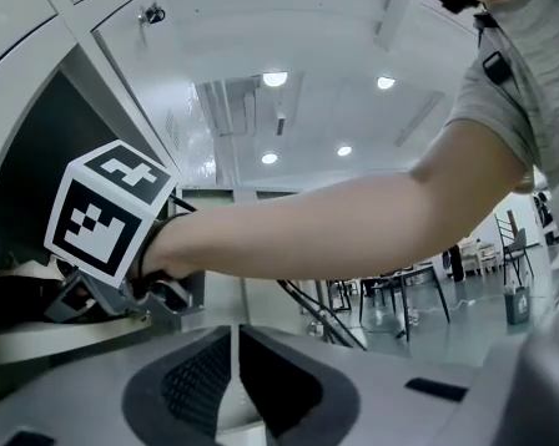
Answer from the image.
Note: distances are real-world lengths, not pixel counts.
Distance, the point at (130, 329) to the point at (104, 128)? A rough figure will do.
9 in
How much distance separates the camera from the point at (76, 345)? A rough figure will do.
3 in
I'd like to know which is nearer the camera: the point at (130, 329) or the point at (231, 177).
the point at (130, 329)
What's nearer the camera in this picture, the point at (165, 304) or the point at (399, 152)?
the point at (165, 304)
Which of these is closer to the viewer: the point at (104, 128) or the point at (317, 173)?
the point at (104, 128)
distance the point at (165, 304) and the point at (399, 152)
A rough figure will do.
287 in
